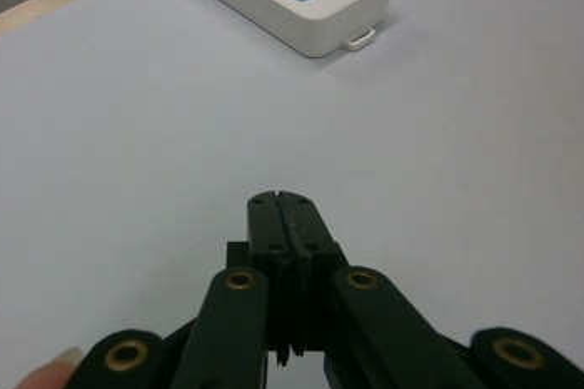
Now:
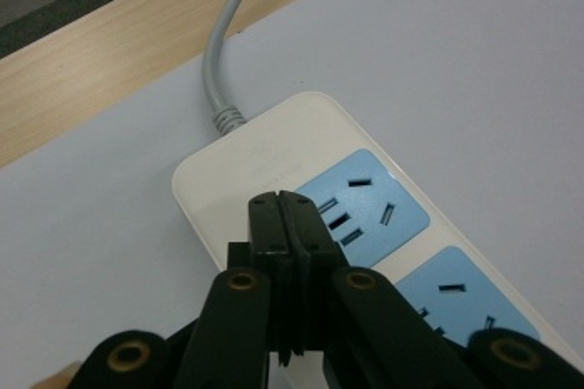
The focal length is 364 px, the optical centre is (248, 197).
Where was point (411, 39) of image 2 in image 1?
out of view
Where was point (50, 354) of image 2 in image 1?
[133, 28]
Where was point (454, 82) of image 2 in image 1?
out of view
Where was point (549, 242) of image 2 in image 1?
out of view
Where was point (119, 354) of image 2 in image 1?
on the gripper
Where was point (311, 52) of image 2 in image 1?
out of view
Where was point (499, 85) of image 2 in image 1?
out of view
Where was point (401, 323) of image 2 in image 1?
on the gripper
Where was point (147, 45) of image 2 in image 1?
out of view
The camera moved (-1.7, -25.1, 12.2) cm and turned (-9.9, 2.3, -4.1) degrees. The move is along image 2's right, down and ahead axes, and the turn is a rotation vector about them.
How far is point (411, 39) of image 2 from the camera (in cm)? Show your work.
Match in image 1: out of view, so can't triangulate
Depth by eye ≈ 18.5 cm
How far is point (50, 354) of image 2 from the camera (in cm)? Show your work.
Match in image 1: (133, 28)
Lens distortion: small
Without the rotation = (133, 28) rotated by (9.9, -2.3, 4.1) degrees = (120, -69)
Shift in y = -69 - 354 = -423 px
Pixels from centre = -69 - 197 = -266 px
Depth = (focal length · move down - pixels from centre · move ahead) / shift = (364 · (-25.1) - (-266) · 12.2) / (-423) = (-9136.4 - (-3245.2)) / (-423) = -5891.2 / (-423) = 13.9 cm
